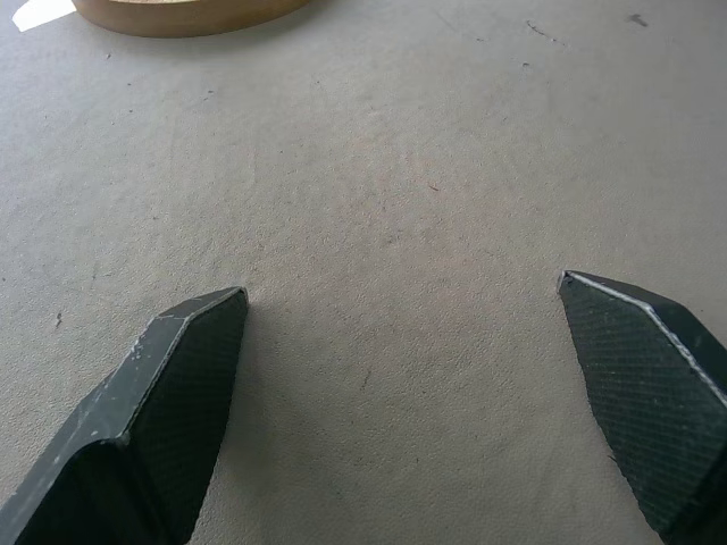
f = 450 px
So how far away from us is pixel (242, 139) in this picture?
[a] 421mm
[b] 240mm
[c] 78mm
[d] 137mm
[d] 137mm

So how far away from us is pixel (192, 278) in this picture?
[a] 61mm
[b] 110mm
[b] 110mm

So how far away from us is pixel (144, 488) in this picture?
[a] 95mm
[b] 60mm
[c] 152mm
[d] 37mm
[b] 60mm

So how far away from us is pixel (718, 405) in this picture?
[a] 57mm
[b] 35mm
[a] 57mm

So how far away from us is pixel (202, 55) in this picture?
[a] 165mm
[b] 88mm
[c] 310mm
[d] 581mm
[a] 165mm

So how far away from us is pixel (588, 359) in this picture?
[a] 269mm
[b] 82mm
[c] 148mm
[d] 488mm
[b] 82mm

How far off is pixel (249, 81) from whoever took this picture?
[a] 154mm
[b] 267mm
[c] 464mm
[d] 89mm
[a] 154mm

